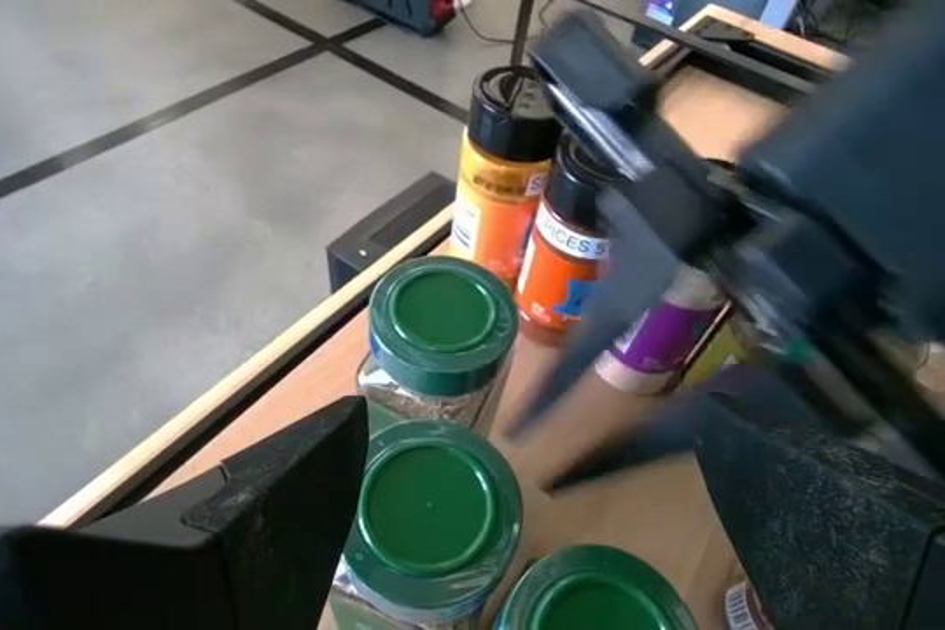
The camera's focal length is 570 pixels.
1. Scrolling through this picture from its upper end, which of the green-capped spice jar at (431, 543) or the purple-labelled jar at (637, 364) do you come across first?
The purple-labelled jar.
2. If a robot told to pick up whichever of the green-capped spice jar at (431, 543) or the purple-labelled jar at (637, 364) is on the left grabbed the wrong one, which did it grab?
The purple-labelled jar.
3. Suppose the image is mirrored so that its left and right trade places. Is the purple-labelled jar at (637, 364) then on the right or left side?
Left.
4. To make the purple-labelled jar at (637, 364) as far from the camera as the green cap at (443, 305), which way would the purple-labelled jar at (637, 364) need to move, toward the camera or away from the camera?
Toward the camera.
